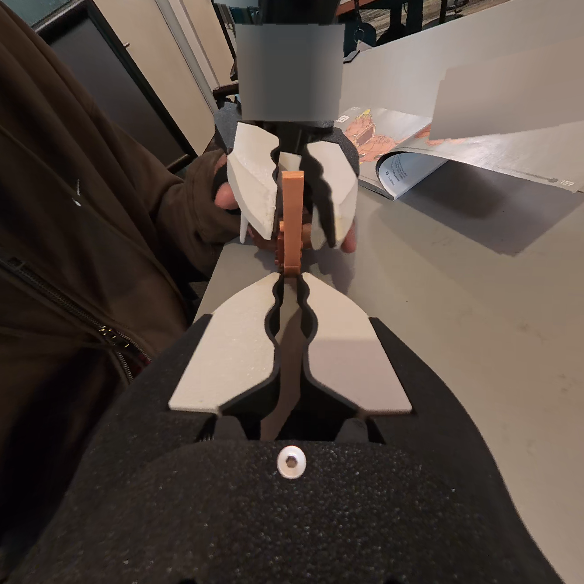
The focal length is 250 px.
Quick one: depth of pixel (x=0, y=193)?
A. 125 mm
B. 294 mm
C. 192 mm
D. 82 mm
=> C.
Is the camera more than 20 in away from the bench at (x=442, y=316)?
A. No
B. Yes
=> A.
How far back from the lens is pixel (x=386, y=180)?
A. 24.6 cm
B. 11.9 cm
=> A.
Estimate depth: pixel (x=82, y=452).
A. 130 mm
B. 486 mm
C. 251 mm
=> C.
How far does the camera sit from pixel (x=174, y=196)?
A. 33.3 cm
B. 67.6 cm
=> A.
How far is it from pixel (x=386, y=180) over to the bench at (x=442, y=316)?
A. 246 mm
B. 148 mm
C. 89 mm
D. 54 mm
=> B.
